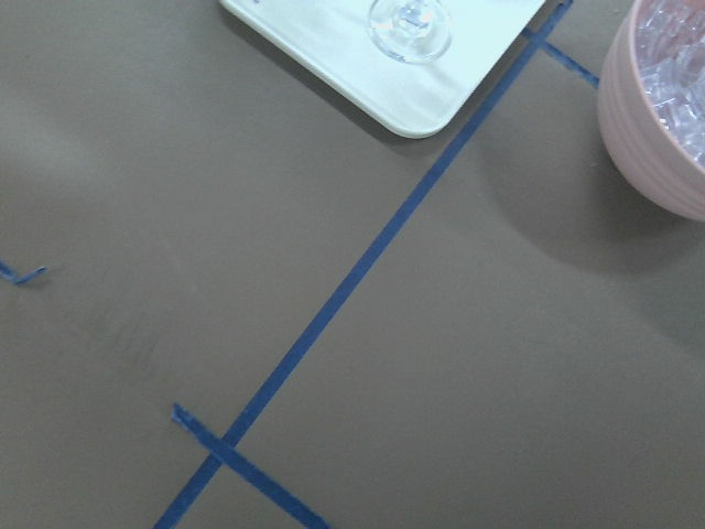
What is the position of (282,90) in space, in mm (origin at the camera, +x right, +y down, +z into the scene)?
(-53, -133, 387)

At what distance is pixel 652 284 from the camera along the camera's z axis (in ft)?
1.272

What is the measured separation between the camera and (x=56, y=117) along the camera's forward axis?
357mm

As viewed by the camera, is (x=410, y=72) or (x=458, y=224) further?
(x=410, y=72)

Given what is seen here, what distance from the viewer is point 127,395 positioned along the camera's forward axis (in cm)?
31.6

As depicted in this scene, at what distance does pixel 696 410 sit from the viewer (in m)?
0.366

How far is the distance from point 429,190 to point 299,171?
97mm

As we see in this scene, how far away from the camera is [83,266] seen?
333 mm

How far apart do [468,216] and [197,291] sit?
20.1 centimetres

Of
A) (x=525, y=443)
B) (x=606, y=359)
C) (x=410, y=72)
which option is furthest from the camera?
(x=410, y=72)

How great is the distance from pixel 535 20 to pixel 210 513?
45.5 centimetres

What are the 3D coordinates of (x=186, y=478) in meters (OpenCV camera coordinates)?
(-0.100, 0.127, 0.308)

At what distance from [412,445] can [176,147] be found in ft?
0.856

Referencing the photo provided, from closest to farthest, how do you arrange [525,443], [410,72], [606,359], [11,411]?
[11,411]
[525,443]
[606,359]
[410,72]

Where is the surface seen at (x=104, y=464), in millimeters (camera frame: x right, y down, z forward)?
(-148, 117, 304)

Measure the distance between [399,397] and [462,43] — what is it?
11.33 inches

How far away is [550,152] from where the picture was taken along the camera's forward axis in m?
0.406

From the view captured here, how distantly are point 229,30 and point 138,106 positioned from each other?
3.68 inches

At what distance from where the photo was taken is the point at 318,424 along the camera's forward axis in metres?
0.327

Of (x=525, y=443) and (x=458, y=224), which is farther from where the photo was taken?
(x=458, y=224)

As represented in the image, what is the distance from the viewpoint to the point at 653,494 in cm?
34.5

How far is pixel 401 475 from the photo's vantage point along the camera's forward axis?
1.068 feet

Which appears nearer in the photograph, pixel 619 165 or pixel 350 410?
pixel 350 410
